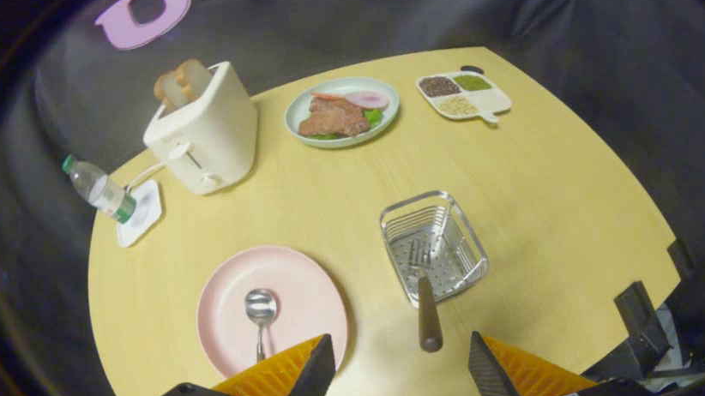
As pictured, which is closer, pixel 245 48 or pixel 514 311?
pixel 514 311

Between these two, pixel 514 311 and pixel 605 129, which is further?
pixel 605 129

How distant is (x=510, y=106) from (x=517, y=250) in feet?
1.131

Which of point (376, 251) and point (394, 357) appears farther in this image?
point (376, 251)

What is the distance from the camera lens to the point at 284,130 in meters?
0.510

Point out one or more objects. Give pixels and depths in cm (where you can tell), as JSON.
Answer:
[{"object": "plate", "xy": [306, 289], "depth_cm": 31.9}, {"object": "holder", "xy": [400, 216]}]

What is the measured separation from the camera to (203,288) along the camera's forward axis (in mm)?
313

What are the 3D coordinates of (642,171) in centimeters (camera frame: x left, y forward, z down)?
(-81.9, 48.1, -13.4)

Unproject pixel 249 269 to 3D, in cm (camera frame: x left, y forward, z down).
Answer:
(14.0, 34.3, 10.2)

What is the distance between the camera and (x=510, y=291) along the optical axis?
28.4 centimetres

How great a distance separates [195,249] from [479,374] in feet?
1.388

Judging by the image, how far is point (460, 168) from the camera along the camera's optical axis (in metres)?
0.408

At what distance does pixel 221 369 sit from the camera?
25.0 centimetres

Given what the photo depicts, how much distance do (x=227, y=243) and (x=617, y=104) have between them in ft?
3.413

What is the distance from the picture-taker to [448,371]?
241 mm

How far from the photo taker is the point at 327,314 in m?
0.297

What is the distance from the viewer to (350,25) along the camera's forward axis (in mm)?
594

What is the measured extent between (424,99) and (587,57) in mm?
644
